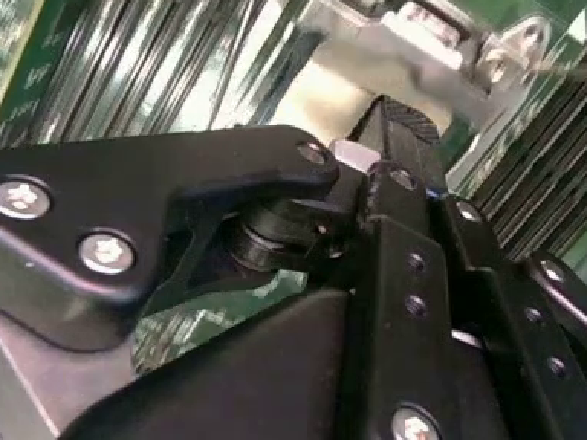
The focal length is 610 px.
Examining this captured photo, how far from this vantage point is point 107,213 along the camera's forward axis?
0.079m

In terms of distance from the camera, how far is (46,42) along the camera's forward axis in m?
0.145

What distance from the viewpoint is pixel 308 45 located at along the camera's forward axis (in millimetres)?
158

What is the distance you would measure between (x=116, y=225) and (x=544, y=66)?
0.435 feet

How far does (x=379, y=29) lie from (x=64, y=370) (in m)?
0.114

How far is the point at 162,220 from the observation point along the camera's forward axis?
3.27 inches

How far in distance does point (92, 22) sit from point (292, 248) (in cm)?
9.0

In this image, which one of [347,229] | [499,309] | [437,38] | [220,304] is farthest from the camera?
[220,304]

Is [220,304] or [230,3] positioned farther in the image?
[220,304]

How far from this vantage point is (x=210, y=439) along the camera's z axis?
6.4cm

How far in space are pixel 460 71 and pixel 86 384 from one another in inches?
4.93

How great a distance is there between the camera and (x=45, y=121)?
174 mm

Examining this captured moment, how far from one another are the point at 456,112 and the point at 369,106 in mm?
25

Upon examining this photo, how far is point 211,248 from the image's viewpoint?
4.45 inches

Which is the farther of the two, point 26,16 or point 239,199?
point 26,16

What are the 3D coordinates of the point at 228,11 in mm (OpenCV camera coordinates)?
(-17, -55, 158)

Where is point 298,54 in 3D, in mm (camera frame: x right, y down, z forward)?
(1, -44, 160)

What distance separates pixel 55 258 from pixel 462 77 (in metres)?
0.122

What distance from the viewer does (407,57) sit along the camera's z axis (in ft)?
0.509

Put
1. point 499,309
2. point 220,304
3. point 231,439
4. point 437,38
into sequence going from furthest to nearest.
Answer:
1. point 220,304
2. point 437,38
3. point 499,309
4. point 231,439

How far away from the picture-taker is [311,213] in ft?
0.367

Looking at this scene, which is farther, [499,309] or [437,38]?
[437,38]

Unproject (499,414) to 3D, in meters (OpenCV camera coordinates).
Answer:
(0.029, 0.027, 0.084)
